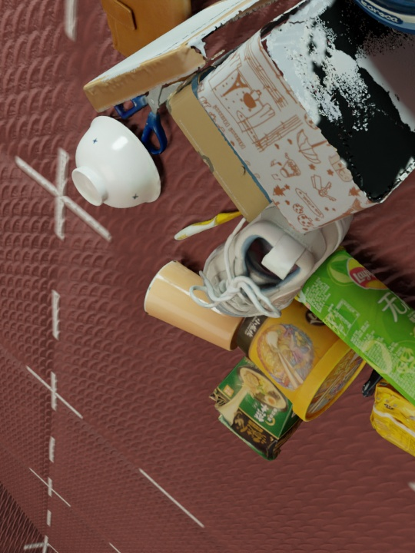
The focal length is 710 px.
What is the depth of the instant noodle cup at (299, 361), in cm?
77.2
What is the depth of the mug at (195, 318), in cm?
89.2
